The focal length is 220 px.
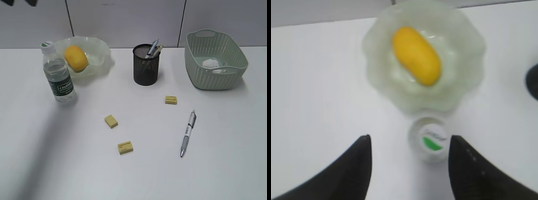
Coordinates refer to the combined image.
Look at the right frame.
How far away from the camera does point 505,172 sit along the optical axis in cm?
37.7

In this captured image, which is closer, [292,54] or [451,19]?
[451,19]

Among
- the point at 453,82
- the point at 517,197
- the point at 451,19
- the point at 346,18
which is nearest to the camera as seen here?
the point at 517,197

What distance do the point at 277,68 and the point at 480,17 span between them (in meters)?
0.417

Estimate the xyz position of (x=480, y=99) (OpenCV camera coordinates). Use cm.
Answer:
(14.1, -0.2, 40.4)

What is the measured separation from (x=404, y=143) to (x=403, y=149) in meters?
0.012

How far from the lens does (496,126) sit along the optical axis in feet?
1.289

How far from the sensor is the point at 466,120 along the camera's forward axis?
0.396 m

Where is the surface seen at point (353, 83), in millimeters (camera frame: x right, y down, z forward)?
(-99, -32, 416)

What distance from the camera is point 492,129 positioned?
392mm

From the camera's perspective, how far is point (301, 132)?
400mm

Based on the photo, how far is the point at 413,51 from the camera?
1.210 ft

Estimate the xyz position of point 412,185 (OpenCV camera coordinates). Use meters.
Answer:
(0.014, 0.145, 0.377)

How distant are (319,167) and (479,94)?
1.045ft

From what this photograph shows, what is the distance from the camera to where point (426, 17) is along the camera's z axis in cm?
39.0

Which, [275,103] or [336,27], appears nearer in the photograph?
[275,103]

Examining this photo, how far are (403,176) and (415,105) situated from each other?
127 mm

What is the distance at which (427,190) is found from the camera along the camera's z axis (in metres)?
0.375

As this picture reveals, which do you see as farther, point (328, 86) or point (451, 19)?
point (328, 86)

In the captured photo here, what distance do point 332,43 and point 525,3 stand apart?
40.3 centimetres

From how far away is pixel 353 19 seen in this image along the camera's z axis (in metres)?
0.445

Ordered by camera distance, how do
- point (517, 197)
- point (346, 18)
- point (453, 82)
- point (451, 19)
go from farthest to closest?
point (346, 18) → point (453, 82) → point (451, 19) → point (517, 197)

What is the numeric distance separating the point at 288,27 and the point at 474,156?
1.549 ft
